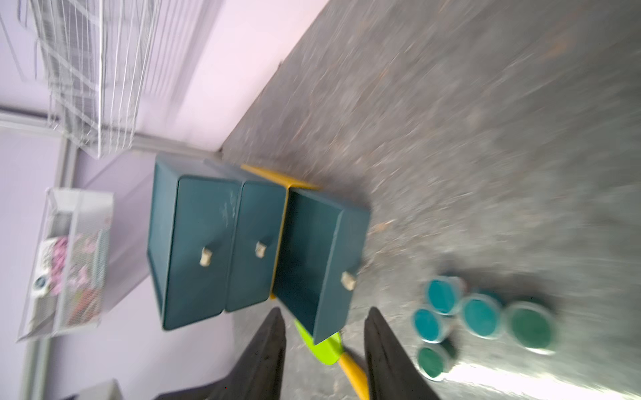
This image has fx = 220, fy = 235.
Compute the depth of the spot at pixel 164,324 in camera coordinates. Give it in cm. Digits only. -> 27
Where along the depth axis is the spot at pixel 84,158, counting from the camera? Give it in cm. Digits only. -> 60
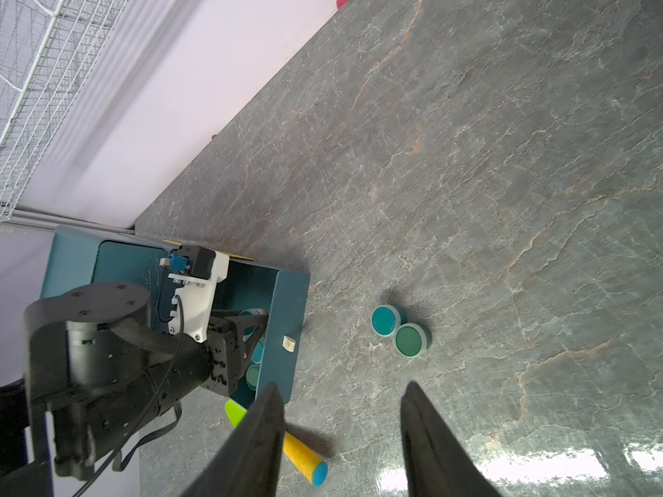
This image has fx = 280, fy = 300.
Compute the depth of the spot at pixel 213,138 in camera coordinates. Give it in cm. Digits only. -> 65
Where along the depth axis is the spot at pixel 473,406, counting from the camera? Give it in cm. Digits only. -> 29
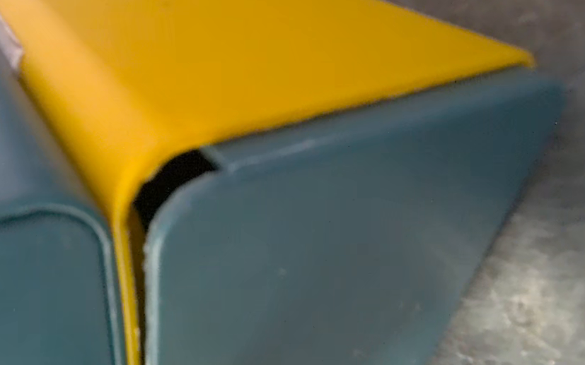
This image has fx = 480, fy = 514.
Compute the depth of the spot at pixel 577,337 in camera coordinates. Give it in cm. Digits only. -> 10
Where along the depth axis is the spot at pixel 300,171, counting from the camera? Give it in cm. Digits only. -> 6
